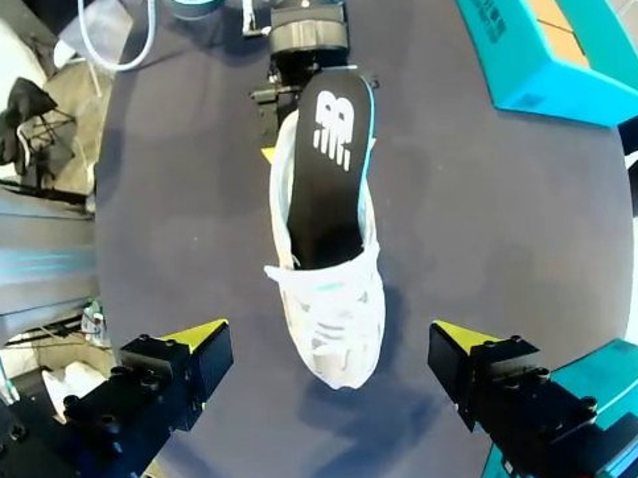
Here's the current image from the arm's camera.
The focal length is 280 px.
spatial distance the shoe at <332, 296> to the surface at <457, 448> - 0.37 m
the shoe at <332, 296> distance from lens - 0.21 m
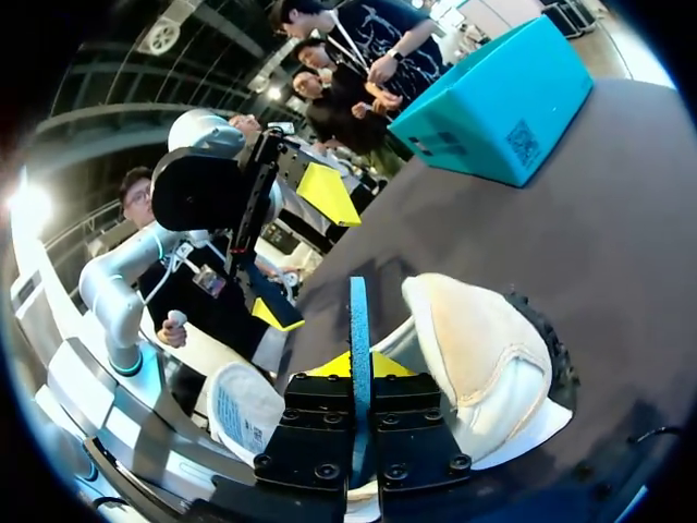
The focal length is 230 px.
spatial distance the shoe at <479, 349> to the surface at <502, 187> - 0.27 m
the shoe at <479, 349> distance from lens - 0.06 m
